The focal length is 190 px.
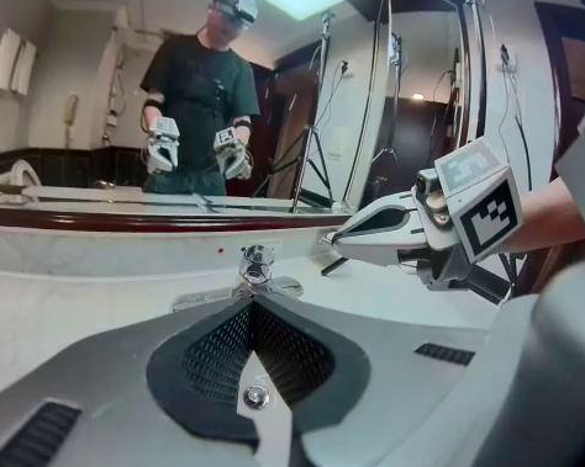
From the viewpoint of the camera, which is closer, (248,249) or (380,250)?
(380,250)

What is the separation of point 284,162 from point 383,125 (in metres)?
0.528

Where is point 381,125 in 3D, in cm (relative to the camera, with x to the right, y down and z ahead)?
(46.3, -50.9, 80.5)

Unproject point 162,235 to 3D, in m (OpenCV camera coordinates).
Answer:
(-0.220, 0.011, 0.270)

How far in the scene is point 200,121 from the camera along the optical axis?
64.9 centimetres

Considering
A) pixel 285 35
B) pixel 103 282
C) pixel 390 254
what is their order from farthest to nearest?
pixel 285 35
pixel 103 282
pixel 390 254

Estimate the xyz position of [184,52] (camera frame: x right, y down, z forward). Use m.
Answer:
(-0.418, -0.760, 0.464)

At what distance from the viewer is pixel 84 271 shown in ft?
0.662

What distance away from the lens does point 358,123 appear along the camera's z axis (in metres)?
0.876

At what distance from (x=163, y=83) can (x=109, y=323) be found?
2.850ft

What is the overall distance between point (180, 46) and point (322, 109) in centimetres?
84.1

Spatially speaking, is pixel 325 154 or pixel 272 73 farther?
pixel 272 73

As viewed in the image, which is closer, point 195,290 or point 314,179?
point 195,290

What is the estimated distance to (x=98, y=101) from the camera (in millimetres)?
719

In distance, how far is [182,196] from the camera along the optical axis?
2.369ft

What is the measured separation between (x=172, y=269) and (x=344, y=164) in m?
0.936

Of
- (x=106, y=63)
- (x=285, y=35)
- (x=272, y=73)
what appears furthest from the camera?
(x=272, y=73)

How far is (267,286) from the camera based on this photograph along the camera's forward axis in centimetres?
30.0

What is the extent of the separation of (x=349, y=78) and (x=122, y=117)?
2.034 metres

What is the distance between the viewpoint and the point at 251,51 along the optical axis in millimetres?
1221

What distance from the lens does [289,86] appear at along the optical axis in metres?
1.439

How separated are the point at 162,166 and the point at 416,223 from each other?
59.7 cm

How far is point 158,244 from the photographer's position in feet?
0.903
